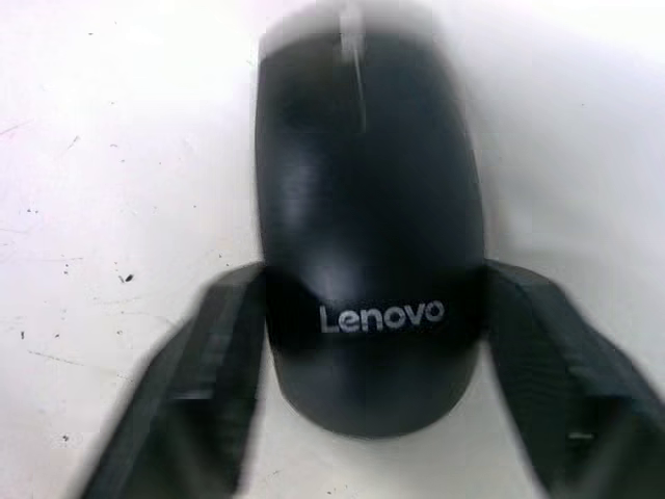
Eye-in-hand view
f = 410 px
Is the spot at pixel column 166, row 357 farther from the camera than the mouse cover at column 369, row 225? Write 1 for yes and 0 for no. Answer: 0
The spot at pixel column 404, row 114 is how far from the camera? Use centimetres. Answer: 9.3
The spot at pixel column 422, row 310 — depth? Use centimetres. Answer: 8.1
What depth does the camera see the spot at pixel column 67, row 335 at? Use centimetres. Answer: 11.0
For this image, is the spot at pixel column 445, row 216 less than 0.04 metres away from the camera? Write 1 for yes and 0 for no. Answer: 0
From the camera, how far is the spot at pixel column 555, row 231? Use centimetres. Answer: 10.7
